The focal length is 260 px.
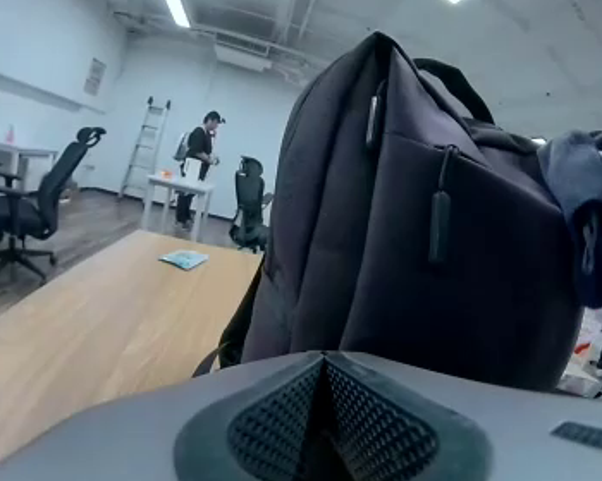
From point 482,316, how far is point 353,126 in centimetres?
12.4

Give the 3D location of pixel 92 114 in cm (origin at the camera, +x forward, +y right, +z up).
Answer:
(343.0, -349.2, 202.4)

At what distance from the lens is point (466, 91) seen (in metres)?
0.25

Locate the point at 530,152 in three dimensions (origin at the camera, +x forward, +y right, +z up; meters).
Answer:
(0.208, 0.243, 0.093)

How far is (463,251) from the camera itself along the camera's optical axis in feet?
0.38

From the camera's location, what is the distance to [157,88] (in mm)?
3874

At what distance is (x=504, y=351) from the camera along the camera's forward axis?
0.12 meters

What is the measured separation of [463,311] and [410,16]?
13.468 ft

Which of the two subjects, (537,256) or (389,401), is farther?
(537,256)

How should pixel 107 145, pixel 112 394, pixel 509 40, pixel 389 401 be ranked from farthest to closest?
pixel 107 145 → pixel 509 40 → pixel 112 394 → pixel 389 401

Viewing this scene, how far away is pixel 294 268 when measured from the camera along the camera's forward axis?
145 millimetres

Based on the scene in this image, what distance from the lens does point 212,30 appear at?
10.431ft

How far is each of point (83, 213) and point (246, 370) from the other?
4.00 meters

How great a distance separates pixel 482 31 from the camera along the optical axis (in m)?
2.33

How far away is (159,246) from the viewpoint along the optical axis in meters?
0.69

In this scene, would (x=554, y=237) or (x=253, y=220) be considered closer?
(x=554, y=237)

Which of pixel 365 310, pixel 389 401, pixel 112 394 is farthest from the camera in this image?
pixel 112 394

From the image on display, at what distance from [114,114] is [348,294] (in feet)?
17.92

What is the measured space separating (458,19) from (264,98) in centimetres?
326.2

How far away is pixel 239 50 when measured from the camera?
3.52m

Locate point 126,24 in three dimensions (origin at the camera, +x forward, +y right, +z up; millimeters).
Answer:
(3184, -3056, 3597)

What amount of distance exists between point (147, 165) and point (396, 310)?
5014mm

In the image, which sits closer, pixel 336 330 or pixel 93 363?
pixel 336 330
